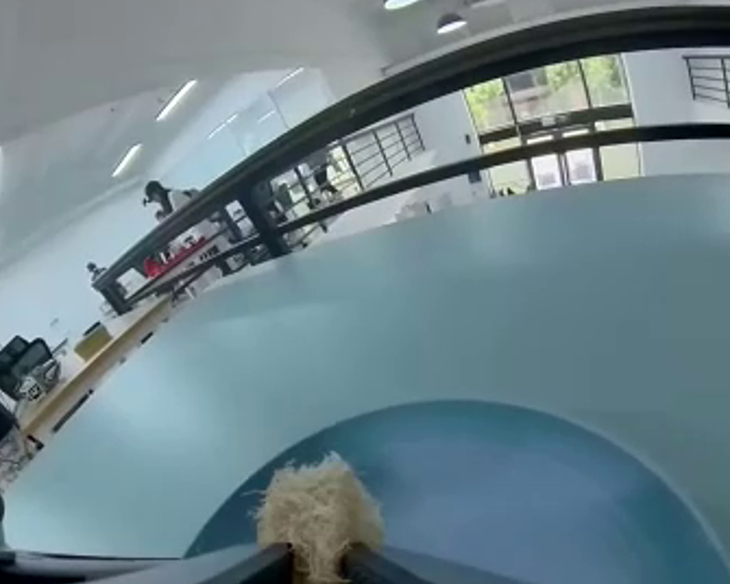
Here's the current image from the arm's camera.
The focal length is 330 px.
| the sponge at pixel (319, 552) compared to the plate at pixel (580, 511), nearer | the sponge |
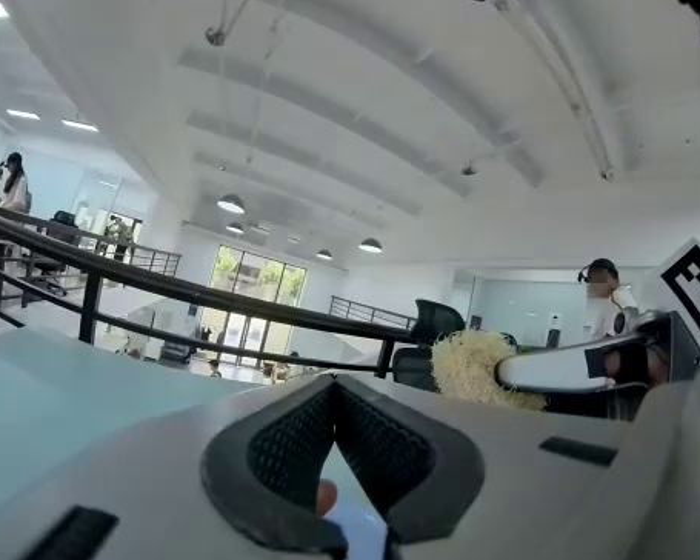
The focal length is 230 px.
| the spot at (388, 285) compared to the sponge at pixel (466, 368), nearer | the sponge at pixel (466, 368) |
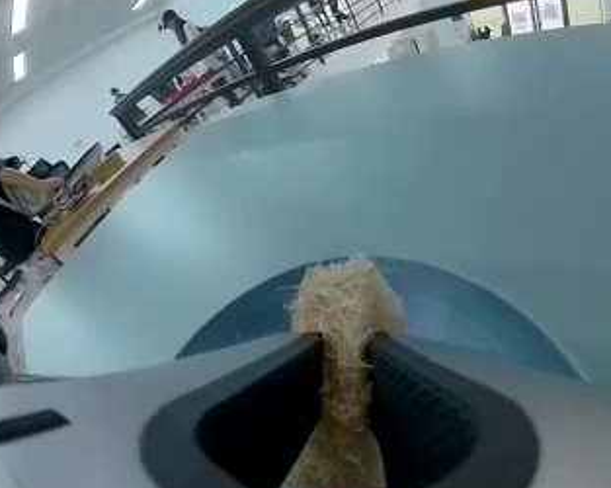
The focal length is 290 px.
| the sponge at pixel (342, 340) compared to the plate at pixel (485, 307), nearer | the sponge |
